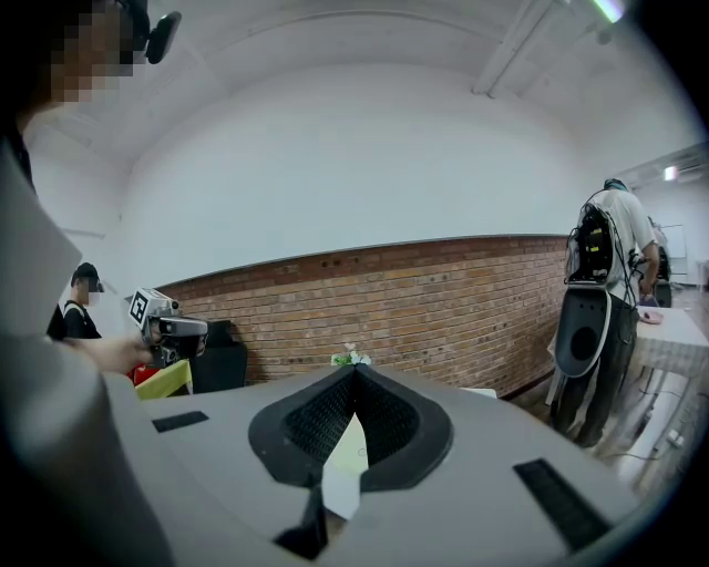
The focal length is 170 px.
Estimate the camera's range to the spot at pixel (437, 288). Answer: 98.7 cm.
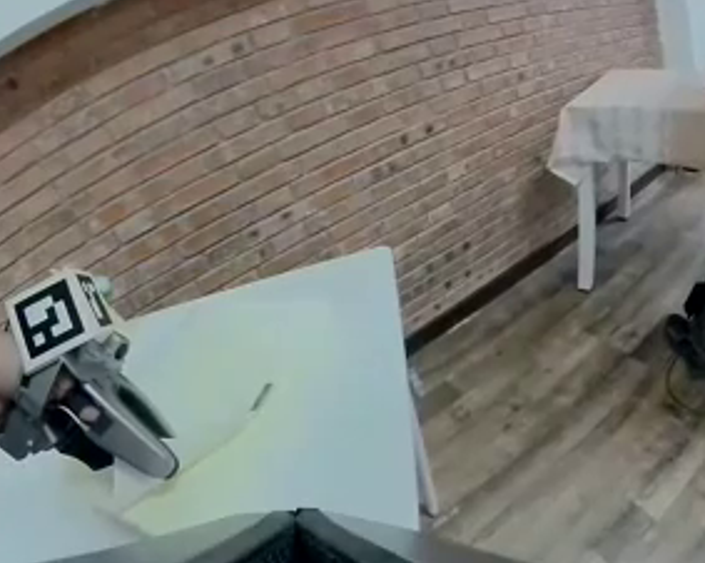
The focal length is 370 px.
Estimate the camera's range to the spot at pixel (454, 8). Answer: 115.0 cm.
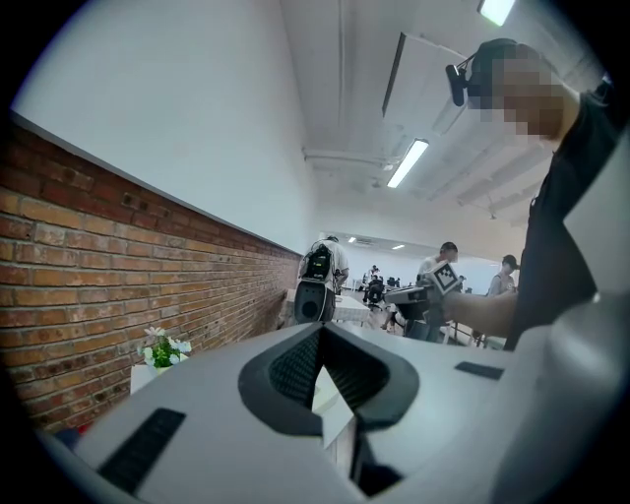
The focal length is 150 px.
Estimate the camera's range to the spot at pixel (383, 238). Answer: 344.9 cm.
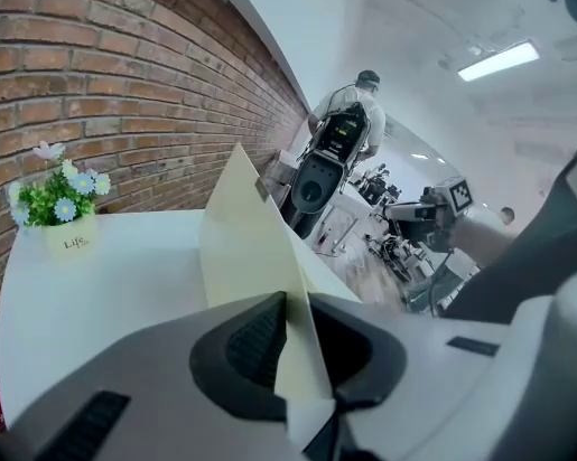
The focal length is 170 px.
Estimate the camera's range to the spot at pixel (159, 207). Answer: 71.9 cm.
